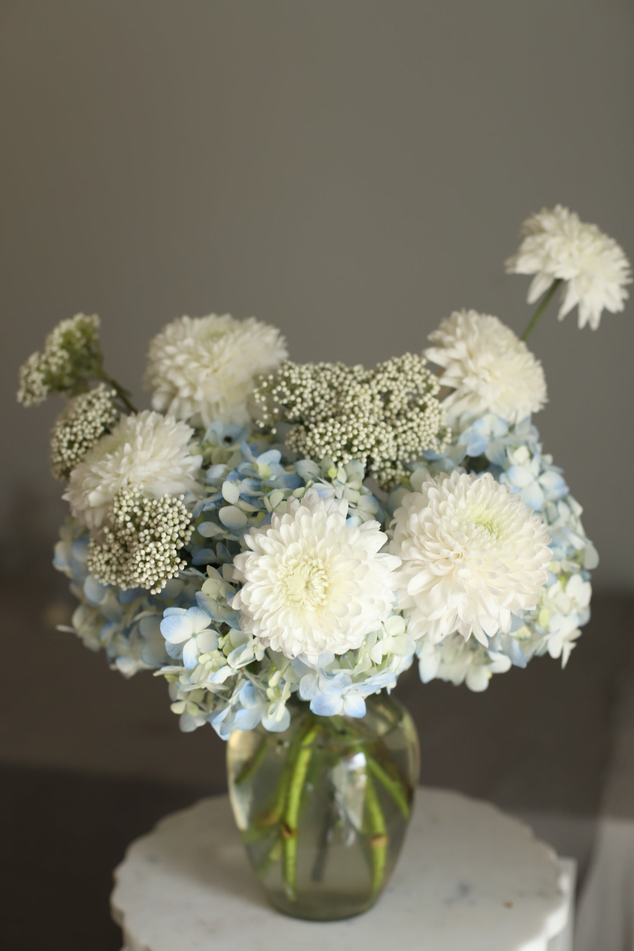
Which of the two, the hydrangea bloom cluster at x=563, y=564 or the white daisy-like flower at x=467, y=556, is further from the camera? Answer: hydrangea bloom cluster
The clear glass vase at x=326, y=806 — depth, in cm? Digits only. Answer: 91
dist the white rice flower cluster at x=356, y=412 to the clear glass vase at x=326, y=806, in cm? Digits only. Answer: 27
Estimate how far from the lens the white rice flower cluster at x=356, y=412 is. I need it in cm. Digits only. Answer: 83
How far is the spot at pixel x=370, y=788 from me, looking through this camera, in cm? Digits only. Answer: 92
